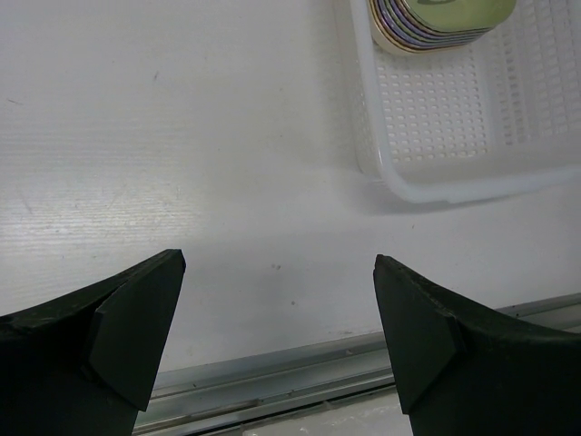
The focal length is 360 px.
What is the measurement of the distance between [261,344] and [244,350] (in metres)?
0.02

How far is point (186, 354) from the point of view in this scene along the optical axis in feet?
1.07

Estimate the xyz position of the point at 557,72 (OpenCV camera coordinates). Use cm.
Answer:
(29.7, -16.6, 39.2)

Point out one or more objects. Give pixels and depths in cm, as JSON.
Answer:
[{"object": "bin", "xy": [433, 118], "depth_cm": 41.0}]

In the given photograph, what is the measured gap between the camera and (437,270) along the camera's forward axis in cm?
40.9

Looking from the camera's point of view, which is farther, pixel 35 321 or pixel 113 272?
pixel 113 272

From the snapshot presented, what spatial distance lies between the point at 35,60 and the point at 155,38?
10.1 centimetres

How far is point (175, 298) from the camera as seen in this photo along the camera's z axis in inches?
5.75

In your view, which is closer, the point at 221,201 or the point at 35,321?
the point at 35,321

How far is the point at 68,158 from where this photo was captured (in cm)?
30.4

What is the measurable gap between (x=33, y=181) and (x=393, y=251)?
350mm

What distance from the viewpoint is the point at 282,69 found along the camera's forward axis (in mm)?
363

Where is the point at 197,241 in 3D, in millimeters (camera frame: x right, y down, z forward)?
(-87, 18, 333)

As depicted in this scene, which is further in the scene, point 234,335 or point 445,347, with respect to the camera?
point 234,335

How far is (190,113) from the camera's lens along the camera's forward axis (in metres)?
0.34

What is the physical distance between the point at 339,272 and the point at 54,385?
0.32 meters

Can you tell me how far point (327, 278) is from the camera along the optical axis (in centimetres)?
36.9

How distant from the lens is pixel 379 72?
394 mm
